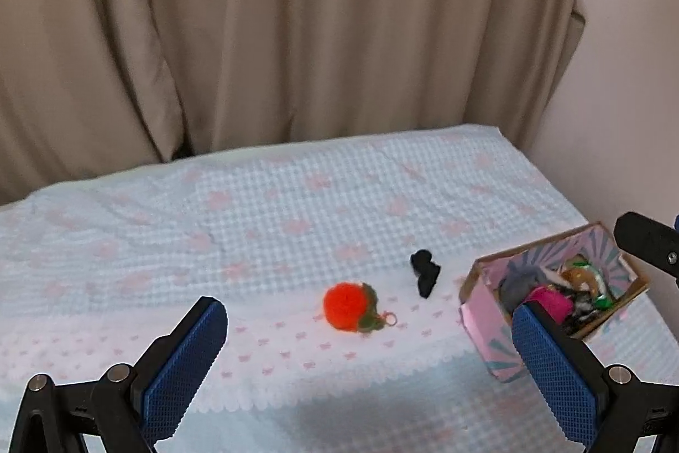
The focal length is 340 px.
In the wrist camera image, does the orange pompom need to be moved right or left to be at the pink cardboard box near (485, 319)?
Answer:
right
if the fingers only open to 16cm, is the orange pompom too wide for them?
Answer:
No.
